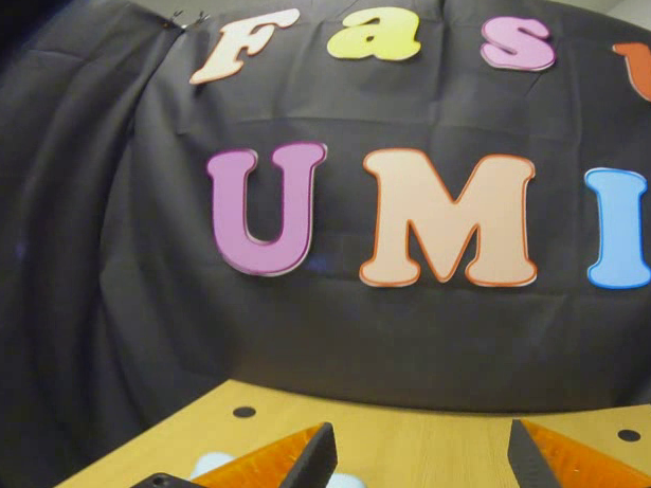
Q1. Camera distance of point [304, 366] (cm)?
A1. Around 71.4cm.

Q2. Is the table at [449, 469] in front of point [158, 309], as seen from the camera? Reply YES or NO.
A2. YES

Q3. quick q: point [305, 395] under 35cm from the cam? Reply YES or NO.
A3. NO

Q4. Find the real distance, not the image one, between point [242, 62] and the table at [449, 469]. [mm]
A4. Estimated: 1054mm.

